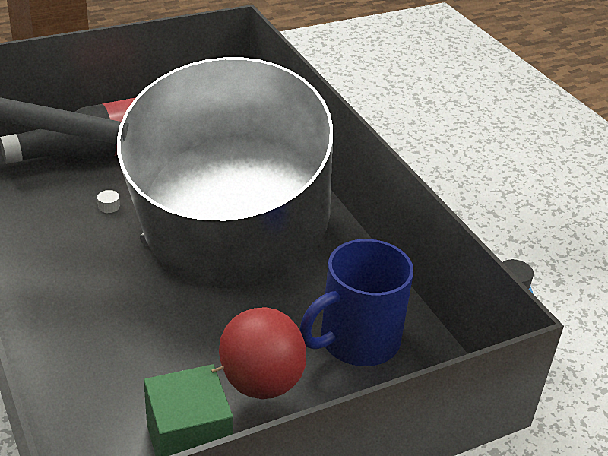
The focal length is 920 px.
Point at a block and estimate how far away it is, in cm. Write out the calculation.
Location: (186, 410)
Edges: (147, 420), (226, 398)
Span in the image = √((226 - 147)² + (420 - 398)²) = 82 px
Physical span ≈ 6.7 cm
Depth = focal length · physical span / span in the image = 920 · 6.7 / 82 = 75.2 cm
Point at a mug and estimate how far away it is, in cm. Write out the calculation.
Location: (359, 313)
Edges: (340, 359), (387, 243)
Span in the image = √((387 - 340)² + (359 - 243)²) = 125 px
Physical span ≈ 11.2 cm
Depth = focal length · physical span / span in the image = 920 · 11.2 / 125 = 82.4 cm
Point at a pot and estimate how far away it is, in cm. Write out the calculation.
Location: (218, 166)
Edges: (158, 78), (195, 282)
Span in the image = √((195 - 158)² + (282 - 78)²) = 207 px
Physical span ≈ 20.2 cm
Depth = focal length · physical span / span in the image = 920 · 20.2 / 207 = 89.8 cm
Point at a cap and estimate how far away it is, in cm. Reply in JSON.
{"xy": [108, 201], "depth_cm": 96.8}
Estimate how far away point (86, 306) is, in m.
0.86
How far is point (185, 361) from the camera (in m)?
0.82
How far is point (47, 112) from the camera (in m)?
0.85
